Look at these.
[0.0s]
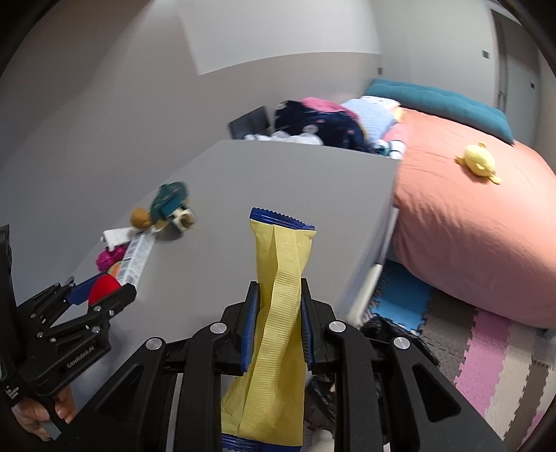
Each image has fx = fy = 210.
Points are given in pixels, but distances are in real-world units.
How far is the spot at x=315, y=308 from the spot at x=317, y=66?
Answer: 116.0 centimeters
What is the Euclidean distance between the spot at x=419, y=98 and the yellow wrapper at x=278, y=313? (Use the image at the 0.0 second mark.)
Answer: 194.9 centimeters
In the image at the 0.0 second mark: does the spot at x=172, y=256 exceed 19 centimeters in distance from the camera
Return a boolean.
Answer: true
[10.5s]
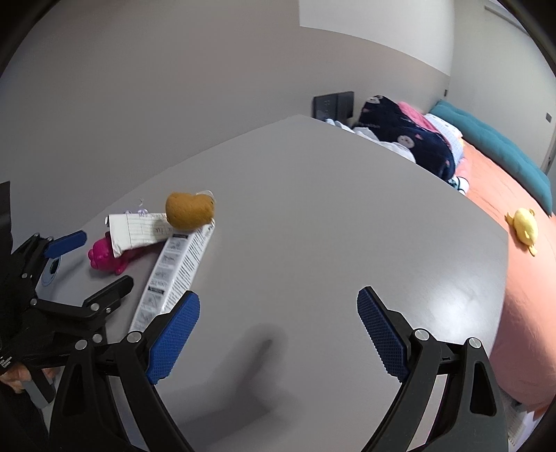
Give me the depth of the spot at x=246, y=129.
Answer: 37.7 centimeters
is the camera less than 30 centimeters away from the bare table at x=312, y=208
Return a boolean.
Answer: true
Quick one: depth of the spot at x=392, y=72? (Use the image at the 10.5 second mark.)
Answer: 56.6 centimeters
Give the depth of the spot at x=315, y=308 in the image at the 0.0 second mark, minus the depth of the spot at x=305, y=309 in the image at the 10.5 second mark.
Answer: -7.4 centimeters
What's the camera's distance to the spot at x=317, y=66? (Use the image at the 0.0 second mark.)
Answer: 82.4 centimeters
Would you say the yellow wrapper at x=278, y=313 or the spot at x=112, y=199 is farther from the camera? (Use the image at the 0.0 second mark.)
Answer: the spot at x=112, y=199
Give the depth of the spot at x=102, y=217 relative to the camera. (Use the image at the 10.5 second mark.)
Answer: 25.2 centimeters
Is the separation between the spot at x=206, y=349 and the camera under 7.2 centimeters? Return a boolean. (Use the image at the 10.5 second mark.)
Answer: false
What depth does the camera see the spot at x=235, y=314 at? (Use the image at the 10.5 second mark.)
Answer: 16.5 centimeters
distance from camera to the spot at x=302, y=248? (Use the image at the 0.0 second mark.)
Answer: 13.4 centimeters
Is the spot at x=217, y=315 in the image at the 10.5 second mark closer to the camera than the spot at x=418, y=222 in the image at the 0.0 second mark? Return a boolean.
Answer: true
